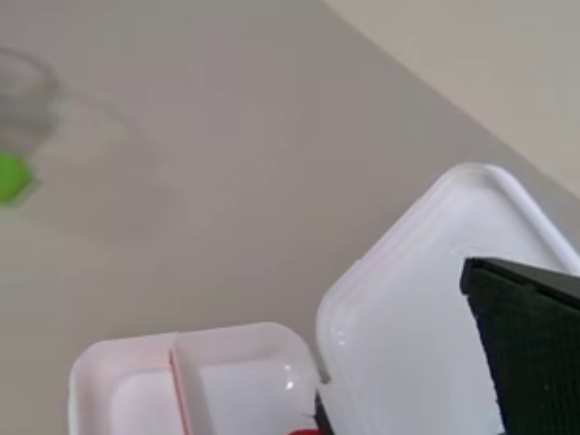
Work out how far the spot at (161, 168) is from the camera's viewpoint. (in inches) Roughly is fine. 15 inches
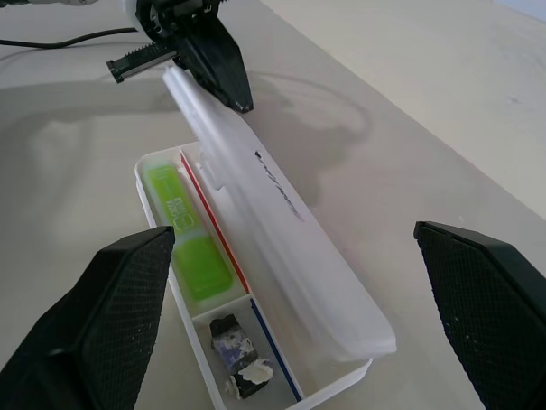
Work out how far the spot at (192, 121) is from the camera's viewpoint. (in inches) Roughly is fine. 8 inches
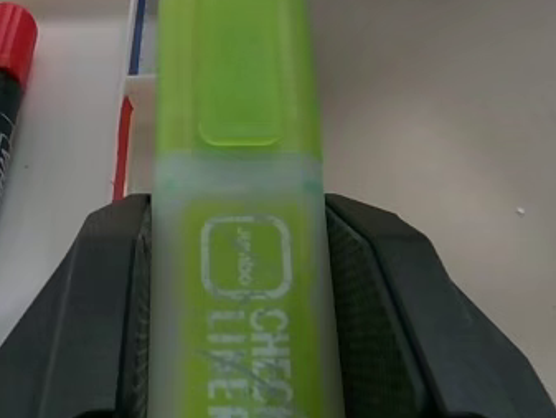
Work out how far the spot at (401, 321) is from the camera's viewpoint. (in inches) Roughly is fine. 3 inches
